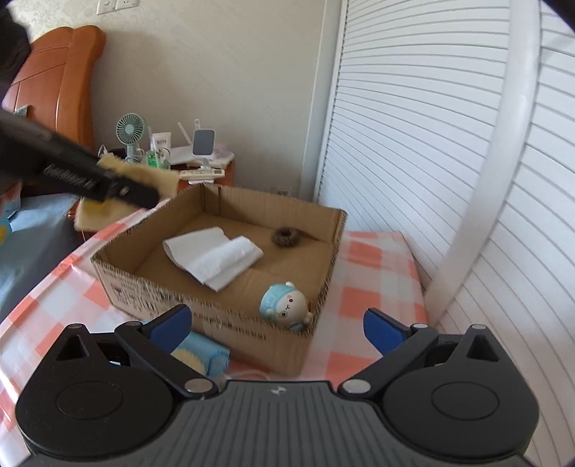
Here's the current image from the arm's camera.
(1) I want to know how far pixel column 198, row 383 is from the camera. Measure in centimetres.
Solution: approx. 6.1 cm
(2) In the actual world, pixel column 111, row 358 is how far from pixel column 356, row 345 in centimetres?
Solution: approx. 26.1 cm
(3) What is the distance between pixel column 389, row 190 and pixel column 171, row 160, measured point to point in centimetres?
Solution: approx. 66.4 cm
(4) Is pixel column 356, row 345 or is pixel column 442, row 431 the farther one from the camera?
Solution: pixel column 356, row 345
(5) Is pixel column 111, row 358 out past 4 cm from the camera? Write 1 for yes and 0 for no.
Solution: 1
